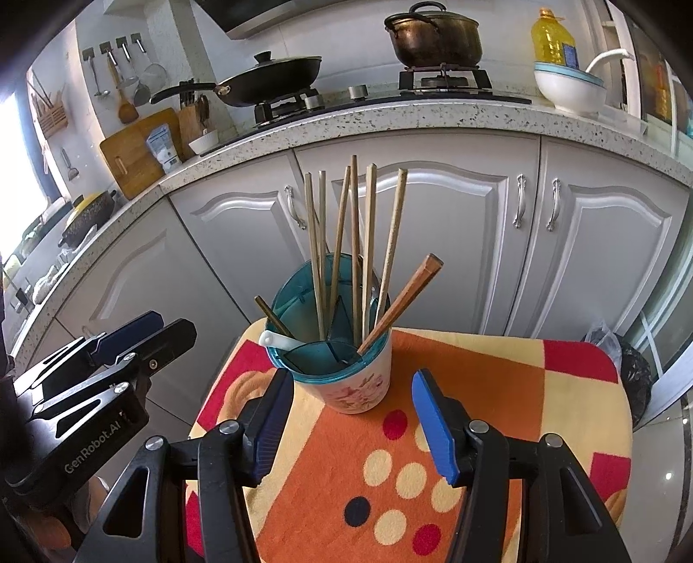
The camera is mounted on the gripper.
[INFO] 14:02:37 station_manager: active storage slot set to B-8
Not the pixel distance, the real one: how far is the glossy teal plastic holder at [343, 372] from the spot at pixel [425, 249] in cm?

40.4

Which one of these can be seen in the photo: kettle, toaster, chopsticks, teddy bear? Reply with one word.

Chopsticks

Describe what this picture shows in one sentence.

A black gripper with blue pads is open in front of a holder of chopsticks and other utensils on a colorful cloth, with white kitchen cabinets and a stove behind it.

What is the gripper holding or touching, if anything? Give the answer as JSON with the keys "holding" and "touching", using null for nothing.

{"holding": null, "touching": null}

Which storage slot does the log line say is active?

The active storage slot is B-8.

